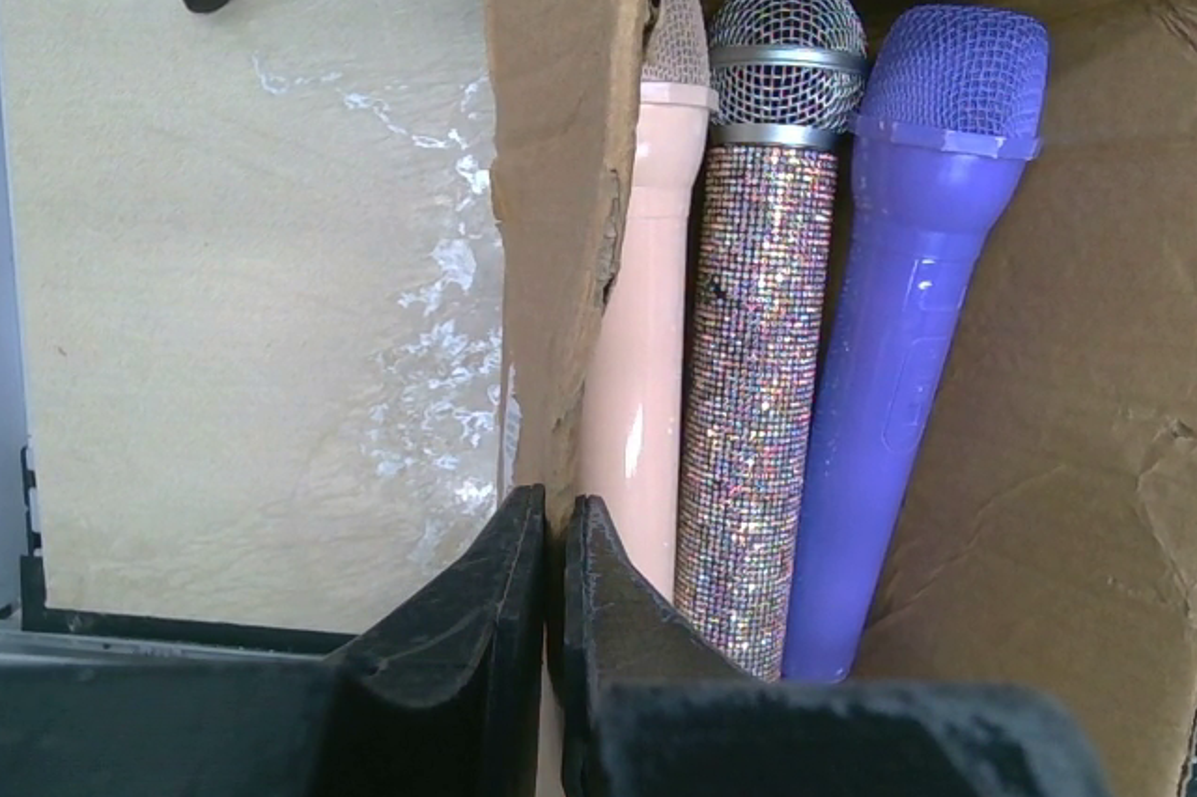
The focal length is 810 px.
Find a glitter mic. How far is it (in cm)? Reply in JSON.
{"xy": [787, 53], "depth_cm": 21.3}
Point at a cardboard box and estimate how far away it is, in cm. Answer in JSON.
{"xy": [1078, 486], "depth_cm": 21.8}
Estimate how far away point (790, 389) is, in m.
0.233
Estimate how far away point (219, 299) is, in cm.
32.8
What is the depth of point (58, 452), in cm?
34.5
